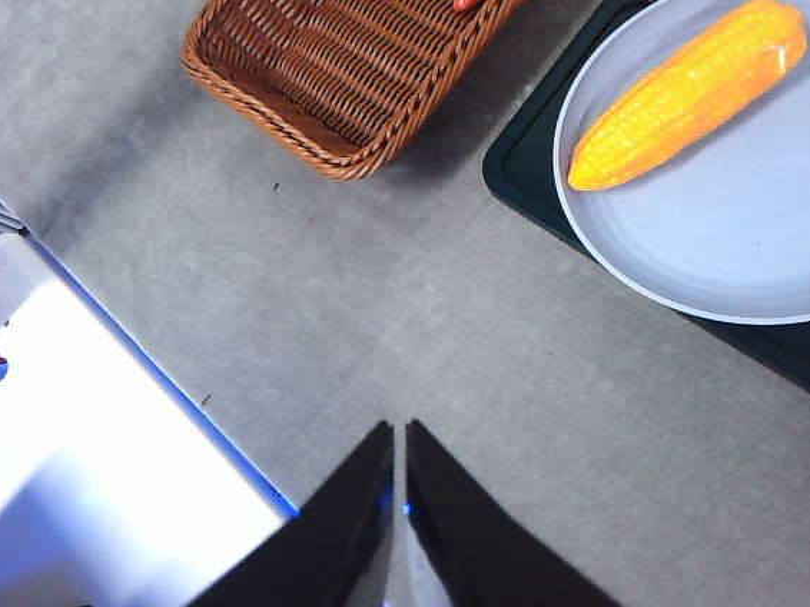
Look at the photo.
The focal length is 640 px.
- Compute the depth of the black tray at (x=803, y=351) in camera coordinates.
- Approximately 31.9 centimetres.
- Compute the depth of the plate at (x=726, y=235) in camera coordinates.
- Approximately 34.4 centimetres.
- Compute the depth of the brown wicker basket at (x=338, y=60) in camera coordinates.
- Approximately 46.1 centimetres.
- Compute the depth of the corn at (x=743, y=56) in camera coordinates.
- Approximately 32.1 centimetres.
- the corn at (x=743, y=56), width
- Approximately 4.3 centimetres.
- Please compute the straight-line distance between the corn at (x=743, y=56) and the plate at (x=726, y=235).
- Approximately 9.0 centimetres.
